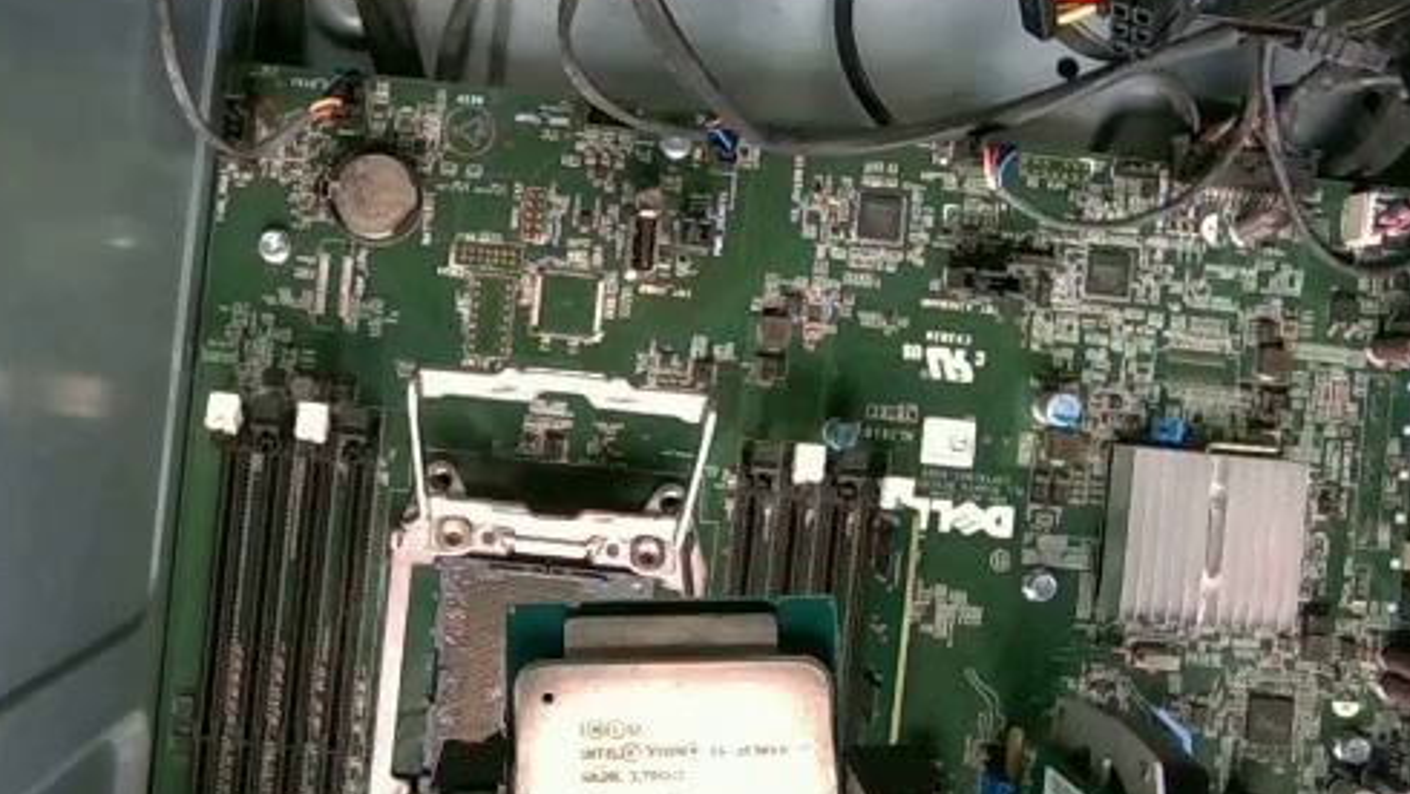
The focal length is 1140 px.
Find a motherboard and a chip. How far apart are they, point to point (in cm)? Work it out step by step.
Motherboard: at (533, 352), depth ≈ 27.8 cm
Chip: at (1109, 266), depth ≈ 28.0 cm
Gap across the image ≈ 14.4 cm
Depth gap = 28.0 − 27.8 = 0.2 cm
Total distance = √(gap across the image² + depth gap²) = √(14.4² + 0.2²) = 14.4 cm
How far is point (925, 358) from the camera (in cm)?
28.0
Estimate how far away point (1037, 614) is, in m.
0.28
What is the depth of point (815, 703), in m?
0.15
